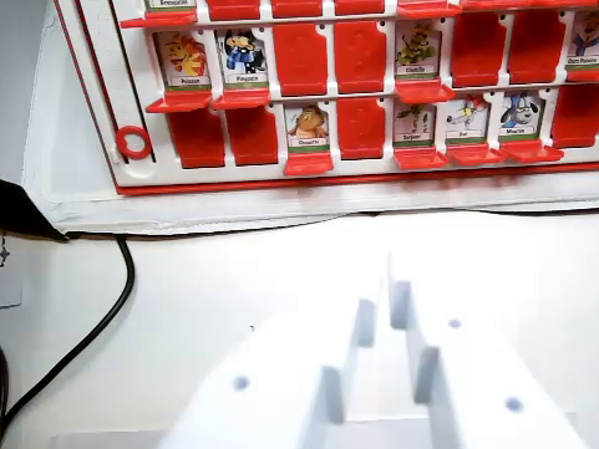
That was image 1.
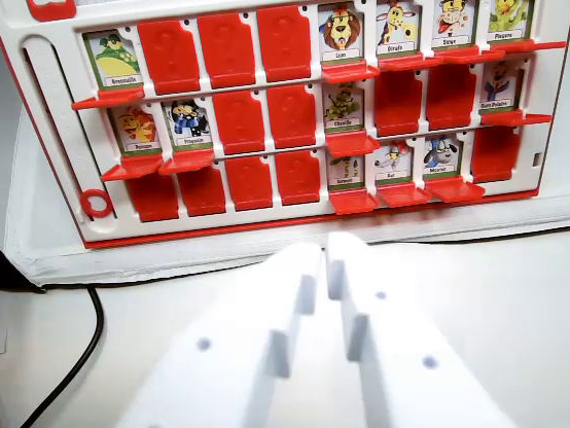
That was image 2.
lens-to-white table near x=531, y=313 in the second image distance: 9.5 in
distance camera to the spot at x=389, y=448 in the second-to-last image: 9.4 in
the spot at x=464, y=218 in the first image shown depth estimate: 10.9 in
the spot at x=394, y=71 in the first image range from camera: 9.4 in
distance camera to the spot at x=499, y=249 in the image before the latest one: 10.6 in
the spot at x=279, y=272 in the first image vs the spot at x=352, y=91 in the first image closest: the spot at x=352, y=91 in the first image
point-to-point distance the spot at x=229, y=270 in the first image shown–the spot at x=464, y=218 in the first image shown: 6.2 in
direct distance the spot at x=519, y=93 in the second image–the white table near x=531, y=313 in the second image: 5.7 in
